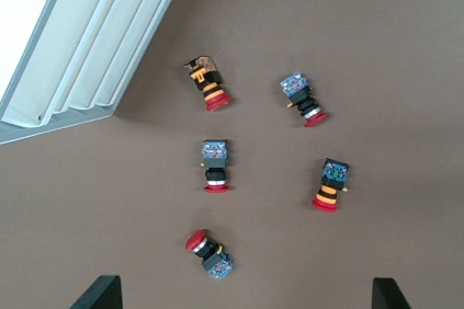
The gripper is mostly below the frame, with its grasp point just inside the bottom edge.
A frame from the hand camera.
What is the vertical displacement of the white slotted rack at [83, 15] from the gripper axis in the gripper's frame (inches)? Answer in JSON. Use signs: + is down.
Answer: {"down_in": -6.4}
How far in front of the tool tip does the white slotted rack at [83, 15] sit along the gripper's pointing direction, ignoring sideways offset (inches)? Answer in JSON.
Answer: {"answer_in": 10.4}
Which side of the fingers is the white slotted rack at [83, 15] on, and how far over (inches)? Answer in JSON. Count right as positive.
Answer: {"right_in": -6.9}
